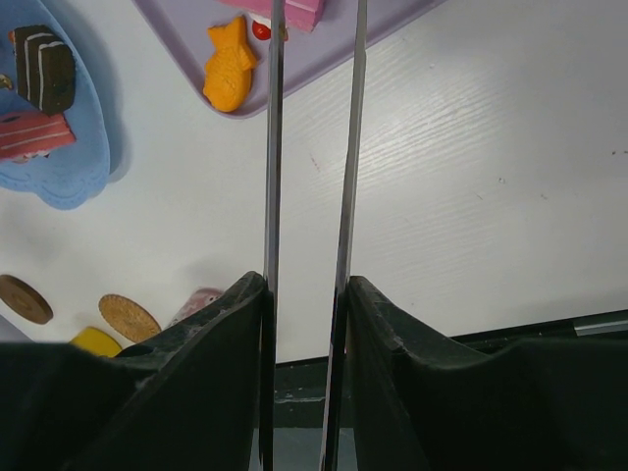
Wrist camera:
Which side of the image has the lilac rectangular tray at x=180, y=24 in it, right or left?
Left.
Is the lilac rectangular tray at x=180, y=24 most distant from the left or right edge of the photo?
Right.
